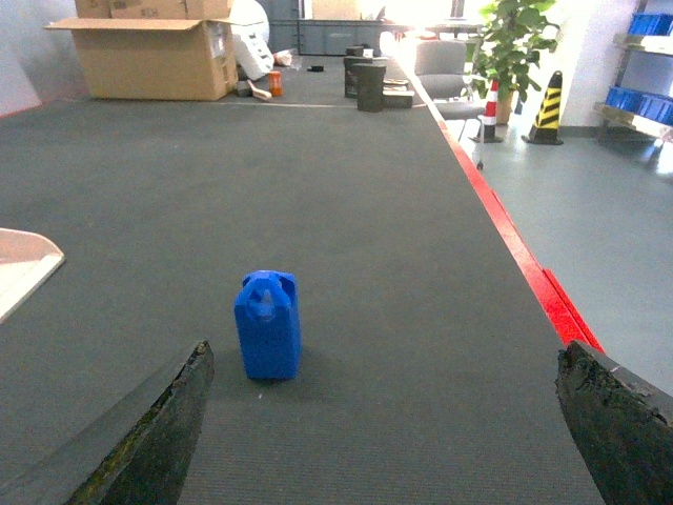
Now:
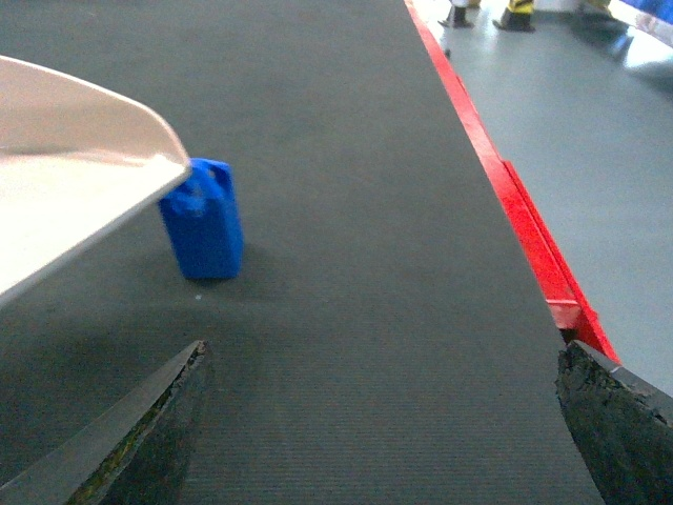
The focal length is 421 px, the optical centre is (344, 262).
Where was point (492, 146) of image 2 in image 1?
[531, 255]
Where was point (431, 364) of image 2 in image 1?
[485, 472]
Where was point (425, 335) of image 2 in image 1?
[477, 441]
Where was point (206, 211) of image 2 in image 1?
[275, 317]
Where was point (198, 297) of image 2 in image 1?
[260, 396]
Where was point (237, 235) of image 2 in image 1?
[297, 338]
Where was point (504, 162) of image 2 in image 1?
[543, 270]
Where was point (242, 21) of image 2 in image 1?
[298, 148]
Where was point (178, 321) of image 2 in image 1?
[241, 418]
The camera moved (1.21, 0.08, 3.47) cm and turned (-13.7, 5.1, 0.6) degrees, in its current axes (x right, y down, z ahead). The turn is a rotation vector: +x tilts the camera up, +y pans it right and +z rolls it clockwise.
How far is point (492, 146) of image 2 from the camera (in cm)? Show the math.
Same point in image 1: (531, 255)
Lens distortion: small
Without the rotation = (531, 255) rotated by (13.7, -5.1, -0.6) degrees = (492, 152)
Shift in y = 152 − 146 = 6 px, too small to triangulate
Depth by eye ≈ 53.5 cm
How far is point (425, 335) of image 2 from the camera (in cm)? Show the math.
Same point in image 1: (477, 441)
Lens distortion: small
Without the rotation = (477, 441) rotated by (13.7, -5.1, -0.6) degrees = (431, 327)
Shift in y = 327 − 335 = -8 px, too small to triangulate
Depth by eye ≈ 31.5 cm
